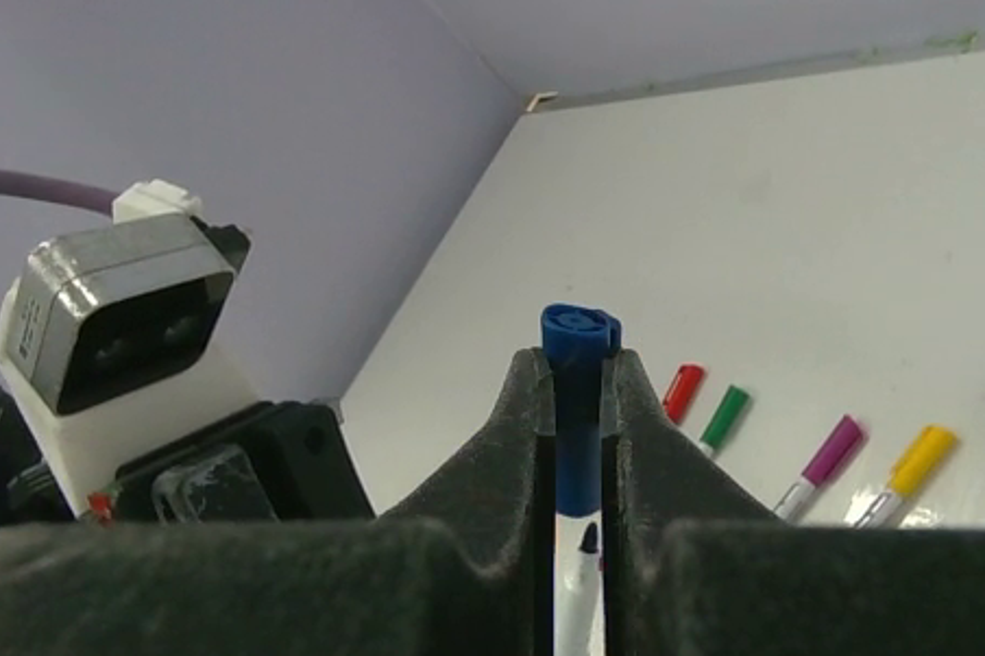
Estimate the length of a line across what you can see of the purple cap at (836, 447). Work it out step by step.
True span ≈ 4.0 cm
Opposite edges: (809, 479), (858, 423)
Span in pixels = √((858 - 809)² + (479 - 423)²) = 74 px
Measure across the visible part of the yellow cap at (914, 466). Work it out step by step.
True span ≈ 4.0 cm
Opposite edges: (893, 492), (945, 430)
Span in pixels = √((945 - 893)² + (492 - 430)²) = 81 px
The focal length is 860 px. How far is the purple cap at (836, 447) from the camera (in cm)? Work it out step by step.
Depth = focal length · true span / span in pixels = 860 · 4.0 / 74 = 46.5 cm
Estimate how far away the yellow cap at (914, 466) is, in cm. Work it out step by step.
Depth = focal length · true span / span in pixels = 860 · 4.0 / 81 = 42.5 cm
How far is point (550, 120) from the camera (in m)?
0.91
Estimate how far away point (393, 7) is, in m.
0.88
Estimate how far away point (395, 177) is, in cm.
89.2
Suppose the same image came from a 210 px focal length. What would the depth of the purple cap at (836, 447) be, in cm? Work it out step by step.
Depth = focal length · true span / span in pixels = 210 · 4.0 / 74 = 11.4 cm
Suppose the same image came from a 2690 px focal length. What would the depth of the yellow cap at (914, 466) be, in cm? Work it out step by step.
Depth = focal length · true span / span in pixels = 2690 · 4.0 / 81 = 132.8 cm
